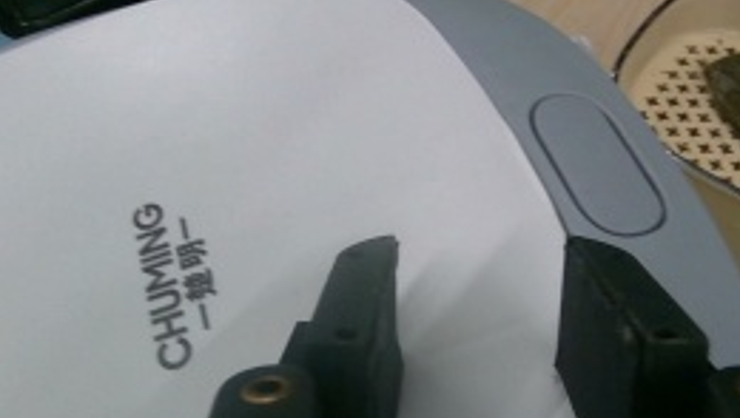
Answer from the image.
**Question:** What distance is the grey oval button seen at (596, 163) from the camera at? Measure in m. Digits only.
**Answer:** 0.137

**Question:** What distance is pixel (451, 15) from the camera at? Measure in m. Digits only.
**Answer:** 0.166

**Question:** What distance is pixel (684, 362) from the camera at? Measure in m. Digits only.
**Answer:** 0.065

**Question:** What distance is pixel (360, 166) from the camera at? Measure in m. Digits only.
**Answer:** 0.139

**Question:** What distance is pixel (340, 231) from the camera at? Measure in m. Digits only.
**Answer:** 0.116

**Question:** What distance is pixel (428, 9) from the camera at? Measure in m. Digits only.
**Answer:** 0.167

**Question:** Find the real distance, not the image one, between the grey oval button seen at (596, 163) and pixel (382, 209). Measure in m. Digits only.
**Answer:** 0.050

